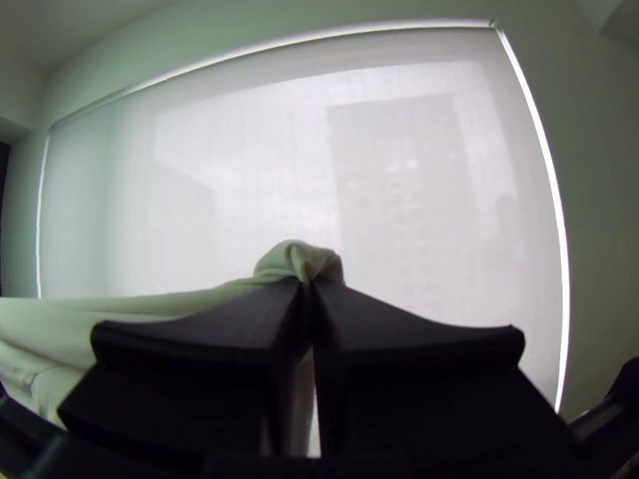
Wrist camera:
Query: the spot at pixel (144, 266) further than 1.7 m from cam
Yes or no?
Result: No.
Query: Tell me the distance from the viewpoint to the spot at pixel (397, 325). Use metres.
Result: 0.057 m.
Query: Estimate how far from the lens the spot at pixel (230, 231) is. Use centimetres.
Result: 75.8 cm.
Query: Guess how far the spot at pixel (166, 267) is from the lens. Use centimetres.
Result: 78.2 cm.
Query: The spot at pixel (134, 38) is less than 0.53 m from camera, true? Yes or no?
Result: No.
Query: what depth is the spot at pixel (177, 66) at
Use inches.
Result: 32.1 in.
